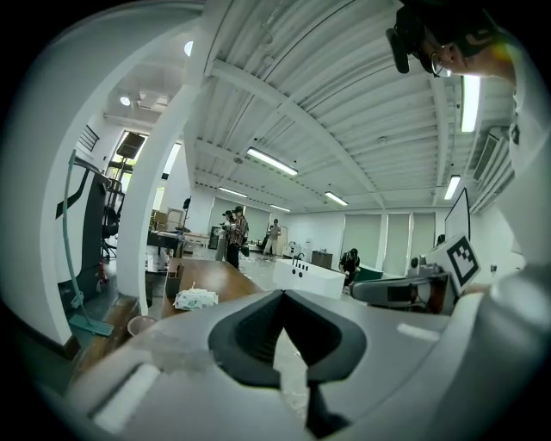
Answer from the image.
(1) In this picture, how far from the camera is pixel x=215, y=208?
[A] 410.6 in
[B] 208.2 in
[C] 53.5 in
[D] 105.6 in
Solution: [B]
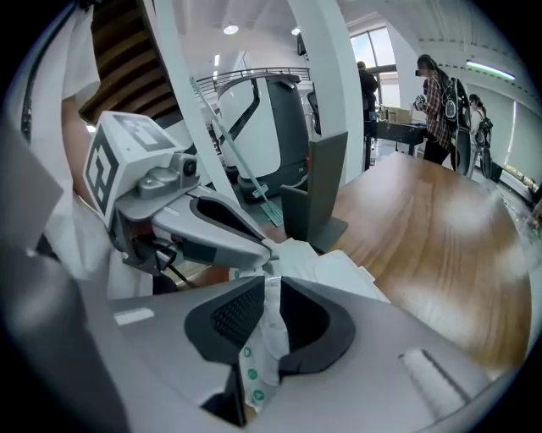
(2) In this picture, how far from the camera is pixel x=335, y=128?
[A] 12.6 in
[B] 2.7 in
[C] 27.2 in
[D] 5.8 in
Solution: [C]
